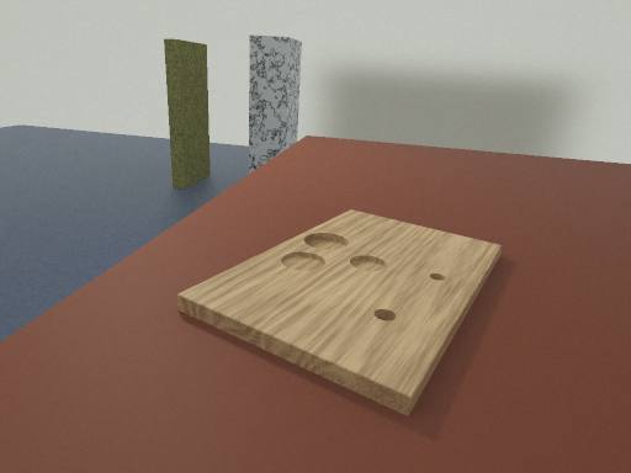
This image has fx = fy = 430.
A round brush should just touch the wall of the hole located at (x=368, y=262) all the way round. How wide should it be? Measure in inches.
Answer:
Roughly 1.0 inches.
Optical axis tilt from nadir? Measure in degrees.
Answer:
Roughly 69°.
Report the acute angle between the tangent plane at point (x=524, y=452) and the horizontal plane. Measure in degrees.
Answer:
Roughly 0°.
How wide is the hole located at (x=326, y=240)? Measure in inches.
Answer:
Roughly 1.3 inches.
